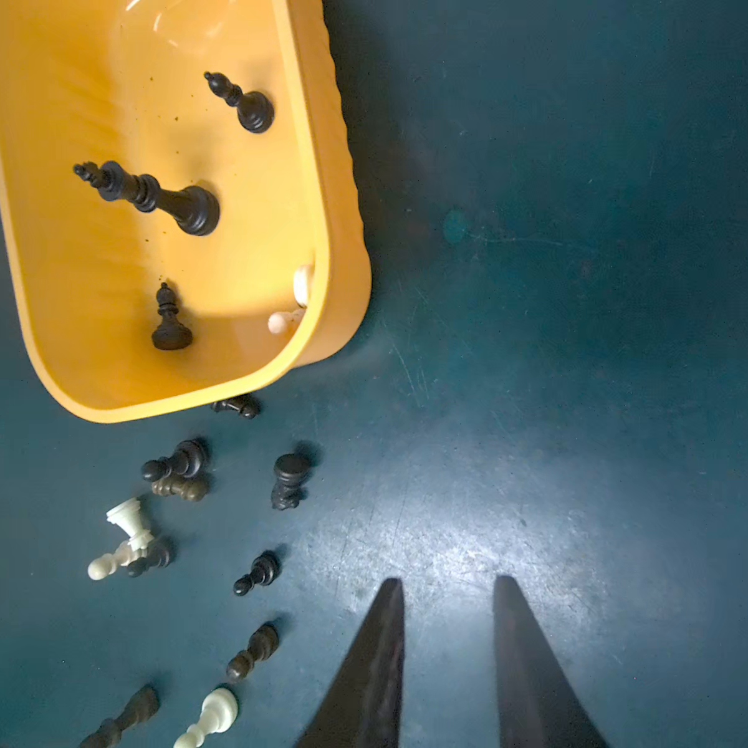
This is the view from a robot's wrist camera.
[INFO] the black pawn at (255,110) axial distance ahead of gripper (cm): 19.7
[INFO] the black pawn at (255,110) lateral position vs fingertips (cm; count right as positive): -9.9
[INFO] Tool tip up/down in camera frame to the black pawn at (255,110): up
